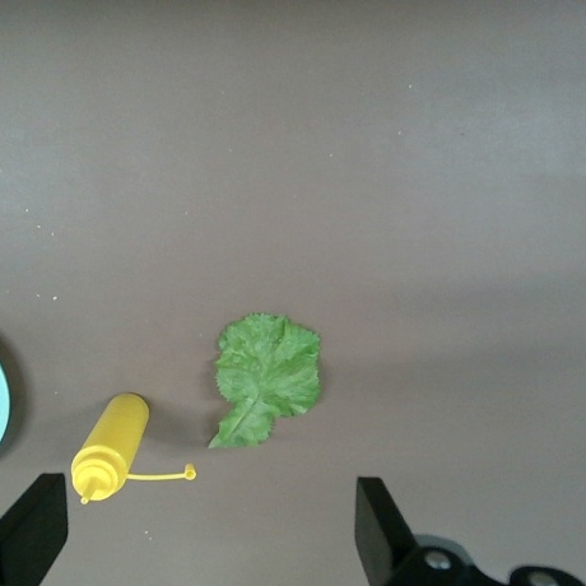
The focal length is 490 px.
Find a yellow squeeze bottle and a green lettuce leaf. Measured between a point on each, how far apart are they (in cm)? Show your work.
Yellow squeeze bottle: pixel (100, 468), depth ≈ 40.5 cm
Green lettuce leaf: pixel (266, 362), depth ≈ 53.4 cm
Difference in the image plane ≈ 16.0 cm
Depth difference = 53.4 - 40.5 = 12.9 cm
Straight-line distance = sqrt(difference in the image plane^2 + depth difference^2) = sqrt(16.0^2 + 12.9^2) = 20.6 cm
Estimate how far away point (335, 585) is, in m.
0.602
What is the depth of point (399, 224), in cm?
52.0
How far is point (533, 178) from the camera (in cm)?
51.3
